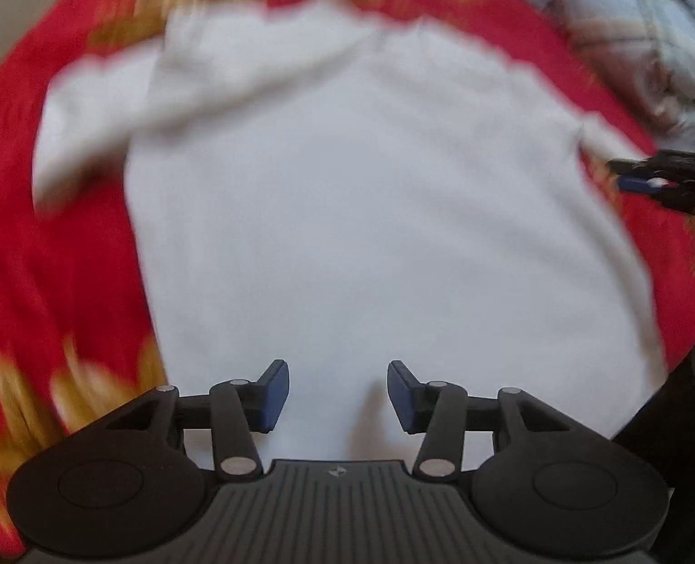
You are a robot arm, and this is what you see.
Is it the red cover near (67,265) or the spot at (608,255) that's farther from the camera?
The spot at (608,255) is the more distant one.
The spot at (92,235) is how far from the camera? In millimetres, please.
Looks like 181 mm.
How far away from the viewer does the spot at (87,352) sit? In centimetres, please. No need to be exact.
The depth is 16 cm.
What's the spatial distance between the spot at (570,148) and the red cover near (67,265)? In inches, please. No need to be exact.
The distance is about 21 in.
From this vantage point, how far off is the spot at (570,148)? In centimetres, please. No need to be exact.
Roughly 34 cm from the viewpoint.
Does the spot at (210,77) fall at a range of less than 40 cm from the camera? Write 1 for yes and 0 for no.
1
